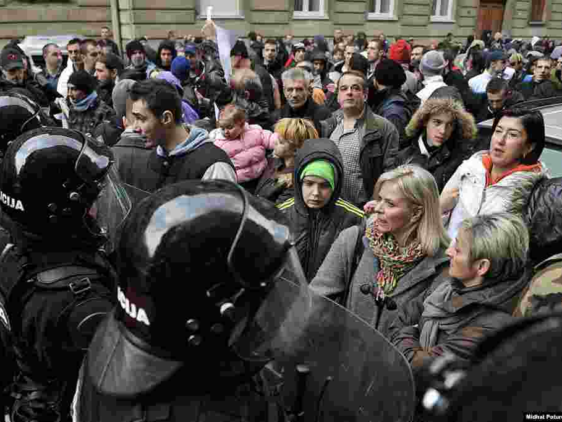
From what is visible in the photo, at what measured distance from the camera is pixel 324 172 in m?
2.91

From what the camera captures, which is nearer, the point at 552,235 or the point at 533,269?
the point at 533,269

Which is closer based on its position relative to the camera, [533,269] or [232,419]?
[232,419]

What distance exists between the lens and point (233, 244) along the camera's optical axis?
1.21 meters

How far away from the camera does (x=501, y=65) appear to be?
7.58 metres

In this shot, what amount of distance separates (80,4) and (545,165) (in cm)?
1636

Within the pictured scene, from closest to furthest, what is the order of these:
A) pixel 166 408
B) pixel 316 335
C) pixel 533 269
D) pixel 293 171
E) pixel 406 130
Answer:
pixel 166 408, pixel 316 335, pixel 533 269, pixel 293 171, pixel 406 130

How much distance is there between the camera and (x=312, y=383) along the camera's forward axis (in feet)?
4.89

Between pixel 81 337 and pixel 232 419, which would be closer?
pixel 232 419

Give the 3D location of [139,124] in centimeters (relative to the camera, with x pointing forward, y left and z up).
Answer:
(323, 88, 54)

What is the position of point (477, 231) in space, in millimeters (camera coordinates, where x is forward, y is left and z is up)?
(2001, -762, -78)

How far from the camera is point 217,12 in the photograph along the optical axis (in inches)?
638

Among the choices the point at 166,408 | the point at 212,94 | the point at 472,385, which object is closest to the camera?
the point at 472,385

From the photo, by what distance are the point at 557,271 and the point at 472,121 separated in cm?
187

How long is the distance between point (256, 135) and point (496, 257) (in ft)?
8.58

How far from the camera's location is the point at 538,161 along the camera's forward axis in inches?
121

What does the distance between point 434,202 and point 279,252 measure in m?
1.37

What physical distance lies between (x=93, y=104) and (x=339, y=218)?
3334 mm

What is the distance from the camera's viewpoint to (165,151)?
314cm

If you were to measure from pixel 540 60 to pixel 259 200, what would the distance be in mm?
6311

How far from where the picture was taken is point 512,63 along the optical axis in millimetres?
8810

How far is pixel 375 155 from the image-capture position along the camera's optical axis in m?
3.86

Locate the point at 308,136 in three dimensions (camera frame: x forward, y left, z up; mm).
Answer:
(3708, -195, 534)
